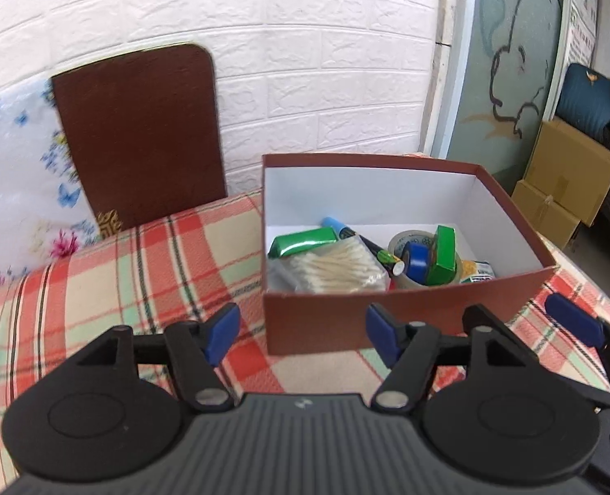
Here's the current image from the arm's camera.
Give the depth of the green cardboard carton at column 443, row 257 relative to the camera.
Approximately 275 mm.
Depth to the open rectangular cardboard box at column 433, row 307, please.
221 mm or so.
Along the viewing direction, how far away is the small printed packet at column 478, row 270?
Looks like 319 mm.
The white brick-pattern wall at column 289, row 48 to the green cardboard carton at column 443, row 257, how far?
Looks like 359 mm.
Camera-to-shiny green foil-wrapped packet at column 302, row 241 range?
294 mm, roughly.
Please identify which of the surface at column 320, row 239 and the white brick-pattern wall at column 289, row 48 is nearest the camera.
The surface at column 320, row 239, by the look of it.
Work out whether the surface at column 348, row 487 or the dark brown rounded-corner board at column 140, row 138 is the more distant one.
The dark brown rounded-corner board at column 140, row 138 is the farther one.
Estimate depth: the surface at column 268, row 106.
430 mm or so.
